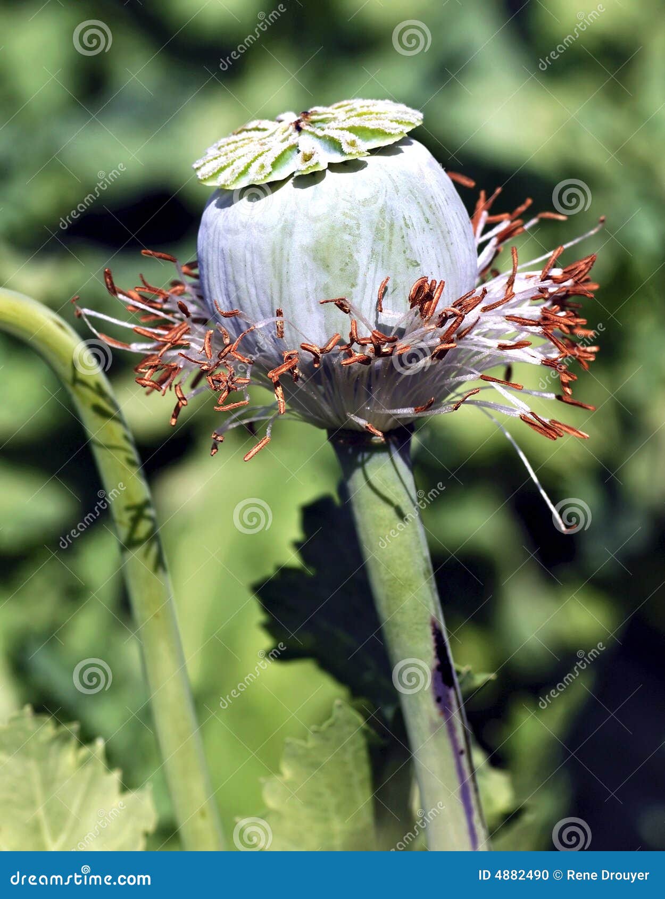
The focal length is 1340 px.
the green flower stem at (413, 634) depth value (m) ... 0.148
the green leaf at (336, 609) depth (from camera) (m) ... 0.198
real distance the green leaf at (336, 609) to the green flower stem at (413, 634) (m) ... 0.051
